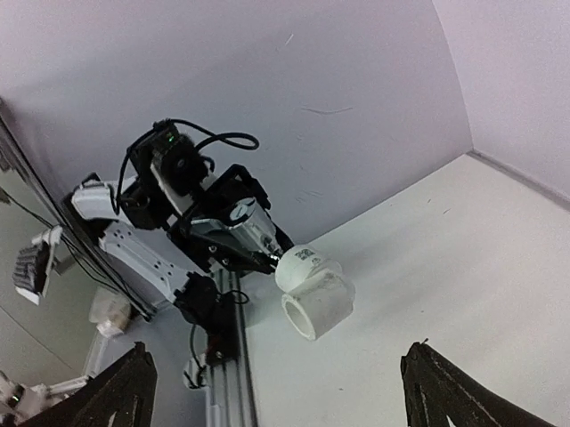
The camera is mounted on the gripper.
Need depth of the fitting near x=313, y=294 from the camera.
0.172 metres
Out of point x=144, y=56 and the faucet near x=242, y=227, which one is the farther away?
point x=144, y=56
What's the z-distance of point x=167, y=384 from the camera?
0.579 metres
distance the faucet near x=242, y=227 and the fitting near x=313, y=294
0.082 metres
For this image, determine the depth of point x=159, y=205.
0.366 metres
